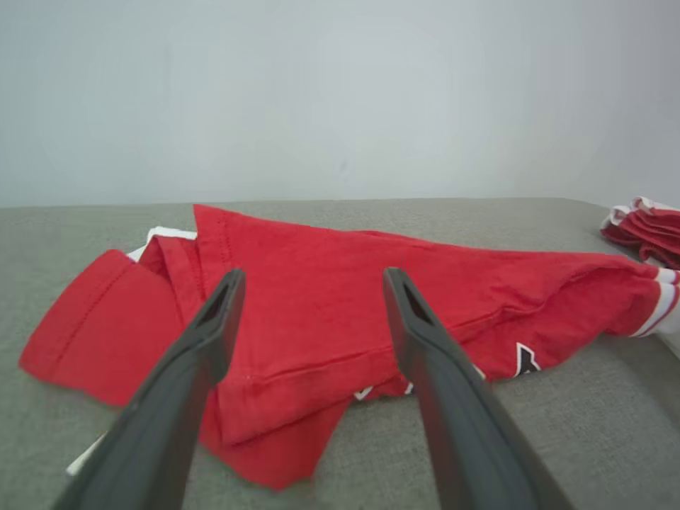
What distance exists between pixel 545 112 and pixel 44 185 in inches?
33.23

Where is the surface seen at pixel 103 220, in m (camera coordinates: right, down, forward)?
(-0.219, -0.032, 0.296)

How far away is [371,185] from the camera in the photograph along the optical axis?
61.9 cm

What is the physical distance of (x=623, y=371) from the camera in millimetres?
237

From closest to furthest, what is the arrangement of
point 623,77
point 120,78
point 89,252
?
point 89,252
point 120,78
point 623,77

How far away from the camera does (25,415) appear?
0.14m

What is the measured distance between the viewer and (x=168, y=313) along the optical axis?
0.17 metres

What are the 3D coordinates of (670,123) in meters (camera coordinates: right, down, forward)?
(0.749, -0.299, 0.803)

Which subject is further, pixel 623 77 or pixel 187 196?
pixel 623 77

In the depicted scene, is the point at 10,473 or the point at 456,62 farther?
the point at 456,62

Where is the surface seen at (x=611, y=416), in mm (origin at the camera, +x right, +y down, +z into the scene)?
(162, 96, 205)

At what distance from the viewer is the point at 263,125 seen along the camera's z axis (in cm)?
50.3

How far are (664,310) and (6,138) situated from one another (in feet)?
2.20

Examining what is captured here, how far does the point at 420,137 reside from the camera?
60.6cm

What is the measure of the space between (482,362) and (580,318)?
0.229 ft

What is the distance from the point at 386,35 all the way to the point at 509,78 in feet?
0.81

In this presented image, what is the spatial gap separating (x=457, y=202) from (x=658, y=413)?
32.3 cm

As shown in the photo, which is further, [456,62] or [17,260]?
[456,62]

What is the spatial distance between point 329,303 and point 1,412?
0.17 m

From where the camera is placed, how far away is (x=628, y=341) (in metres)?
0.27

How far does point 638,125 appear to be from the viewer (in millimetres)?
772

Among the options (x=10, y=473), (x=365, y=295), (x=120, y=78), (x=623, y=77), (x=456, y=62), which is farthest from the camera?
(x=623, y=77)

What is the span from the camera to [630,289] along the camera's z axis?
20.9cm
